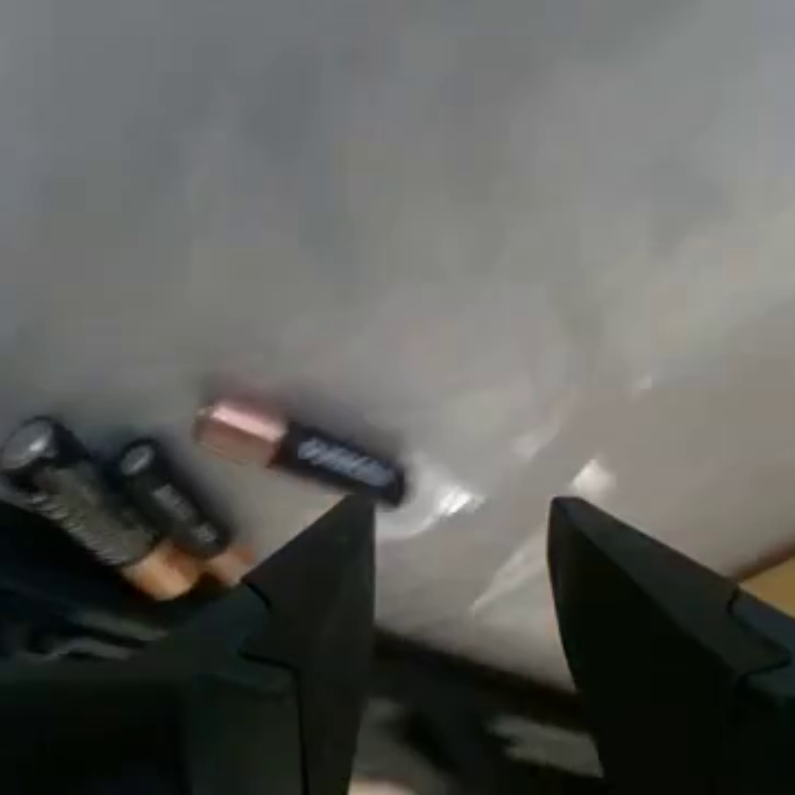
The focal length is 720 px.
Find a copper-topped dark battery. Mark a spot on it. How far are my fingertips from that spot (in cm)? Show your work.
Where the fingertips would meet: pixel (441, 531), depth ≈ 11.0 cm
Copper-topped dark battery: pixel (47, 471), depth ≈ 12.9 cm
Ahead = object depth - fingertip depth = 12.9 - 11.0 = 1.9 cm
Right of the fingertips ≈ -6.9 cm
Down from the fingertips ≈ -0.7 cm
Total distance = √(ahead² + right² + down²) = √(1.9² + (-6.9)² + (-0.7)²) = 7.2 cm
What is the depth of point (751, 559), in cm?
19.8
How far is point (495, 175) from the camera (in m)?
0.108
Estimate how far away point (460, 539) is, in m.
0.181
